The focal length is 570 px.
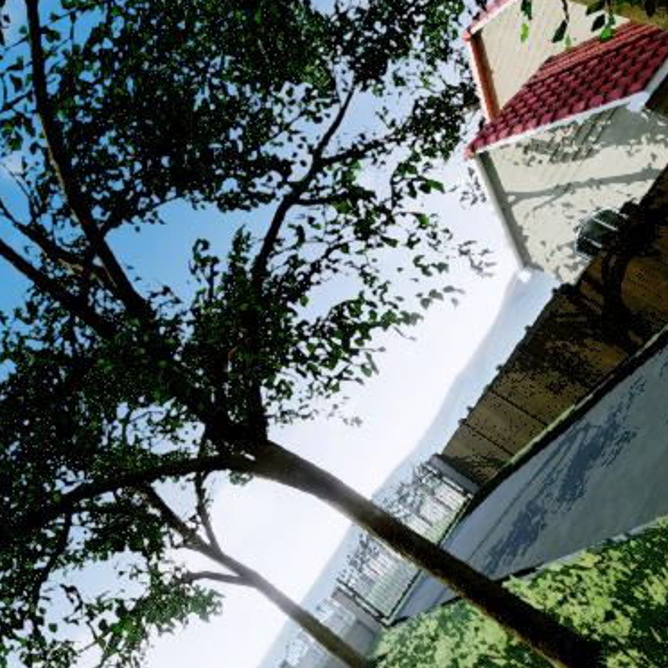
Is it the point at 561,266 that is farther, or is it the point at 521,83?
the point at 521,83

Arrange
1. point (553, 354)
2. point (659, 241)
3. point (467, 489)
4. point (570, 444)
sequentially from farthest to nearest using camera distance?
1. point (467, 489)
2. point (553, 354)
3. point (570, 444)
4. point (659, 241)

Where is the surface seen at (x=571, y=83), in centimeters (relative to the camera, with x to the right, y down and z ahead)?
(632, -670, 1774)

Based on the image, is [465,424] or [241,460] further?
[465,424]

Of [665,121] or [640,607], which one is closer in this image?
[640,607]

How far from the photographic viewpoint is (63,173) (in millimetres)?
6385

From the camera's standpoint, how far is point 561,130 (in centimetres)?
1696

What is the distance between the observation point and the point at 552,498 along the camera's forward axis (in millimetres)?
12998

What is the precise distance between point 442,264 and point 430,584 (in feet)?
60.7

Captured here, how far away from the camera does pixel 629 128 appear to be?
628 inches

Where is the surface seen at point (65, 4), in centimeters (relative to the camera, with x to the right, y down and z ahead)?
(-356, -426, 762)

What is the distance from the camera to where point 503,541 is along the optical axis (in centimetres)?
1431

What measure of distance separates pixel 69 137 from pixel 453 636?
11.8m

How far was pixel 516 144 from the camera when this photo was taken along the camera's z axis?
1794 cm

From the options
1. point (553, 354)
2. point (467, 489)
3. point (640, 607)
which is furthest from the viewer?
point (467, 489)

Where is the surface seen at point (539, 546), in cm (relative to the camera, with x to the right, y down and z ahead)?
(386, 415, 1127)

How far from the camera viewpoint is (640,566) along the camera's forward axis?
6666mm

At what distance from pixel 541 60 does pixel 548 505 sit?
50.5 ft

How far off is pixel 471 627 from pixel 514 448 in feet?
38.5

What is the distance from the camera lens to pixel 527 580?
10.5 metres

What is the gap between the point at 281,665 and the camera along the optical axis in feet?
67.9

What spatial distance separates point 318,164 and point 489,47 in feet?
55.5

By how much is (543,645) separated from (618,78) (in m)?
14.8
